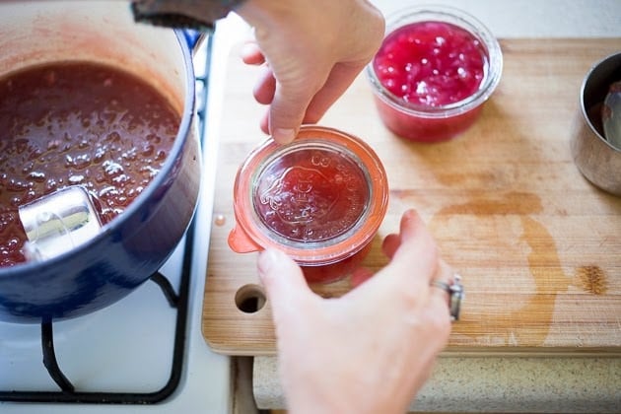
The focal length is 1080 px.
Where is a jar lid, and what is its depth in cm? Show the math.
Location: (310, 196)
Opposite edges: (235, 216), (384, 178)
Span in the image = √((384 − 235)² + (216 − 178)²) = 154 px
Actual span ≈ 9.7 cm
Depth = focal length × actual span / span in the image = 1080 × 9.7 / 154 = 68.0 cm
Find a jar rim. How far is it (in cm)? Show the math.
Location: (312, 247)
Opposite edges: (234, 202), (387, 192)
Span in the image = √((387 − 234)² + (202 − 192)²) = 153 px
Actual span ≈ 9.5 cm
Depth = focal length × actual span / span in the image = 1080 × 9.5 / 153 = 67.1 cm
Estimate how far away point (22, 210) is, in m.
0.669
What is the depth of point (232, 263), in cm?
71.2
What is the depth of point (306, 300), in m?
0.572
